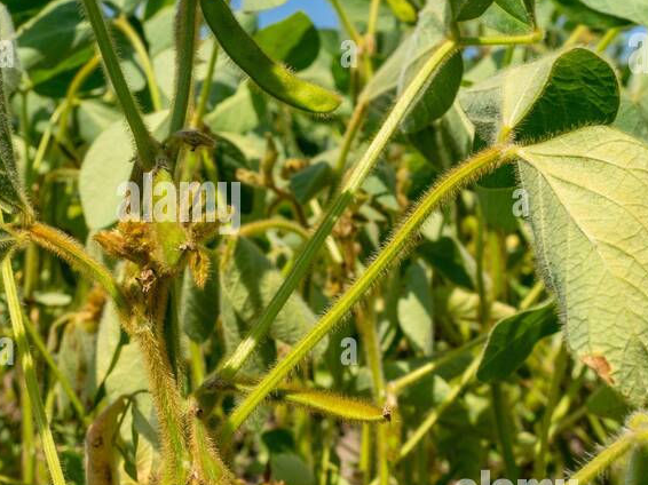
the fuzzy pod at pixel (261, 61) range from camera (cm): 38
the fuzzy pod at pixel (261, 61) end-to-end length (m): 0.05
